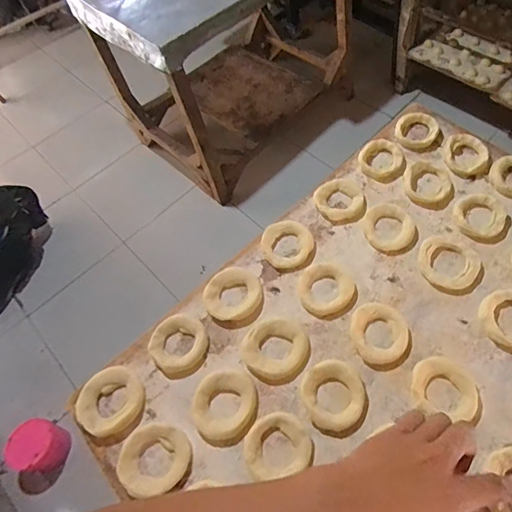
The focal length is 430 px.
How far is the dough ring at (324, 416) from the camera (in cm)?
45.0
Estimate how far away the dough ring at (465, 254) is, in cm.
52.5
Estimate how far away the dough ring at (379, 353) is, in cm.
48.1
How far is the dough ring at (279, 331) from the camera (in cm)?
47.7
